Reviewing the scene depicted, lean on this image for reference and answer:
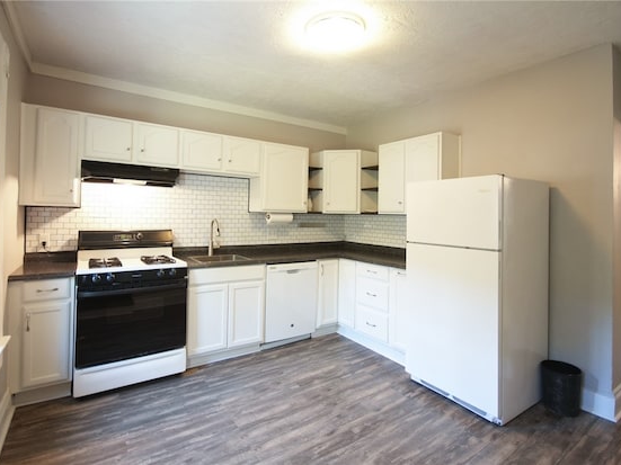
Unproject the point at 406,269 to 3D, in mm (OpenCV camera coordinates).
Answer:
(822, 320, 3013)

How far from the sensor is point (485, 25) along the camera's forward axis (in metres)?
2.22

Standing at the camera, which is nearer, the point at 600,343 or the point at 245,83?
the point at 600,343

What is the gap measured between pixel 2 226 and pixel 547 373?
374cm

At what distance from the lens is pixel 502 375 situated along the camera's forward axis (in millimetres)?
2354

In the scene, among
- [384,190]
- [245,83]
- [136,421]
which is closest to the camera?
[136,421]

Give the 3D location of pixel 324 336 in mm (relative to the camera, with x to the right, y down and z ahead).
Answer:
(151, 1185, 3977)

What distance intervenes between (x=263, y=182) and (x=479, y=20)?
2.35 m

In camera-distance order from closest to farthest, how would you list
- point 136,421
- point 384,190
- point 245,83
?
point 136,421, point 245,83, point 384,190

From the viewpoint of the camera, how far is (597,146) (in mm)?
2518

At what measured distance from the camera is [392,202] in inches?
148

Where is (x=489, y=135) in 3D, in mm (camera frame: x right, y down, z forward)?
(1606, -871, 3164)

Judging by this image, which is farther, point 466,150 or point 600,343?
point 466,150

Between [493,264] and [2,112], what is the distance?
312cm

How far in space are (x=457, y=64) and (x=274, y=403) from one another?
299 cm

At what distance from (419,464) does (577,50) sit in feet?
9.83

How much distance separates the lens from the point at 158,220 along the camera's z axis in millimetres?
3400

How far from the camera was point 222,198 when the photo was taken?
3.81 m

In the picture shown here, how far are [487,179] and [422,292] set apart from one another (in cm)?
98

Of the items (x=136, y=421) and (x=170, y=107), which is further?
(x=170, y=107)

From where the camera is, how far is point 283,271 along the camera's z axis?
11.7 ft

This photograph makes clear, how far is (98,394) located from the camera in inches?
102

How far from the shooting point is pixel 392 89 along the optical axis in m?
3.38
